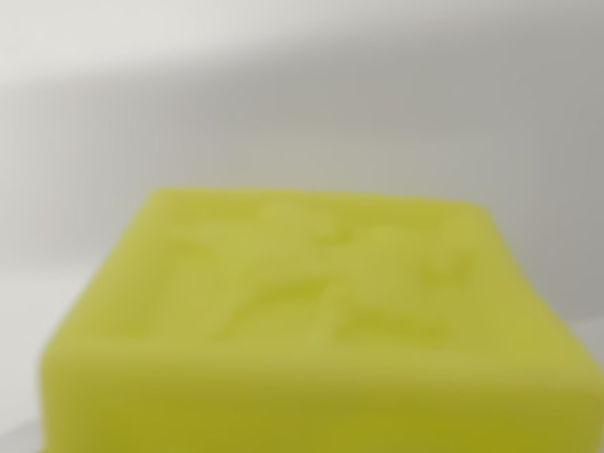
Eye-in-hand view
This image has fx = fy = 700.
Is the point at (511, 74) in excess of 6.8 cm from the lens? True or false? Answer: true
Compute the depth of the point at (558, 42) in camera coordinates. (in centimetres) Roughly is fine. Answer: 14 cm
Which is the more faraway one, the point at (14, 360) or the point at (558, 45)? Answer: the point at (14, 360)
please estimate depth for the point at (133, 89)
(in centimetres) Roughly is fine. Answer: 15 cm
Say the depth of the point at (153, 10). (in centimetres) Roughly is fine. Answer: 14 cm
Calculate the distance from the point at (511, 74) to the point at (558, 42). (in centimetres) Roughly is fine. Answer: 1 cm
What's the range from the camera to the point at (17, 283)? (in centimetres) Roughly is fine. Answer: 16 cm
